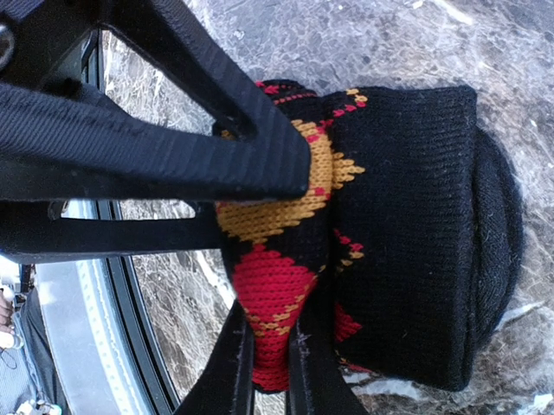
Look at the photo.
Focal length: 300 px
dist the surface at (492, 147) to the black argyle sock at (398, 241)	3.7 centimeters
sensor-to-black argyle sock at (398, 241) distance	6.4 centimeters
the surface at (338, 124) camera distance	7.3 centimeters
nearest pick (the surface at (436, 118), the surface at (158, 73))	The surface at (436, 118)
further back: the surface at (377, 182) or the surface at (146, 90)	The surface at (146, 90)
the surface at (384, 188) camera range	6.6 centimeters
distance camera to the surface at (492, 147)	6.1 centimeters
